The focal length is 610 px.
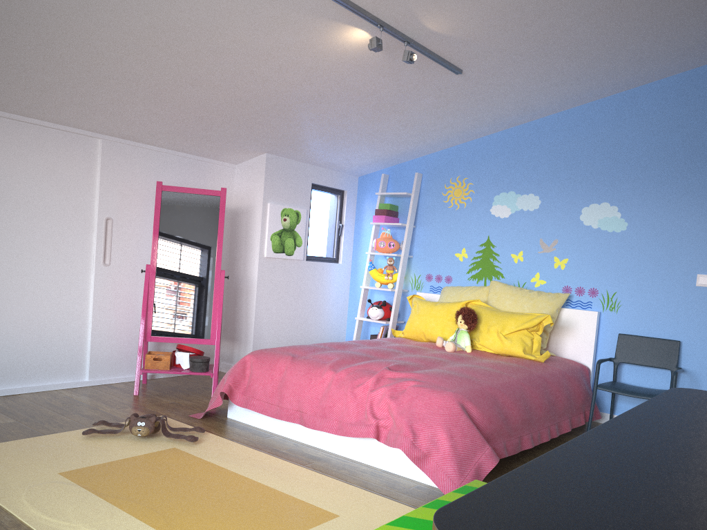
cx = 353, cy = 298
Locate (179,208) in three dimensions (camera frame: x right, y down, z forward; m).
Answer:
(-1.25, -0.64, 4.37)

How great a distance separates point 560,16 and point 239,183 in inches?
111

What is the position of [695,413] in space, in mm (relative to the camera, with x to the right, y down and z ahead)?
(734, 247, 1311)

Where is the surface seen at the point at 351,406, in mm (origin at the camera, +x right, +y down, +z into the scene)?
(-12, 551, 3112)

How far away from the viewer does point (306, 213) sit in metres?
5.36

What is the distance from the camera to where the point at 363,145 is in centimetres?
497

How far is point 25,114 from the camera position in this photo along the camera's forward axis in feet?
12.4

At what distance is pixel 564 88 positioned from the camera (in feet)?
13.8

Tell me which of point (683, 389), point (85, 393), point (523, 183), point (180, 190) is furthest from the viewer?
point (523, 183)

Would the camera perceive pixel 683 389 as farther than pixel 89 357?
No

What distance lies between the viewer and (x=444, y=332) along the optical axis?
4.48m

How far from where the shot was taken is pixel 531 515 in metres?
0.68

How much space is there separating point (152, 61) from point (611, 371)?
364 centimetres

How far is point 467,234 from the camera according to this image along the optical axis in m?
5.15

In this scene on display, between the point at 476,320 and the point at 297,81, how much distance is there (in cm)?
196

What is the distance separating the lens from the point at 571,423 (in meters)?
3.91

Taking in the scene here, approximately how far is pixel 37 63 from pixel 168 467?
219cm

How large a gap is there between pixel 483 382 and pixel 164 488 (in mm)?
1680

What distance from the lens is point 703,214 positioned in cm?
406

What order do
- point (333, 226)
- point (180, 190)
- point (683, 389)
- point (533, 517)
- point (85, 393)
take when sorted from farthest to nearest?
point (333, 226) → point (180, 190) → point (85, 393) → point (683, 389) → point (533, 517)

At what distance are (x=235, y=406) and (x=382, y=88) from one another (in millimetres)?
2214

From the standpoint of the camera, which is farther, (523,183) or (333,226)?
(333,226)

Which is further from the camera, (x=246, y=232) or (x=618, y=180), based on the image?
(x=246, y=232)
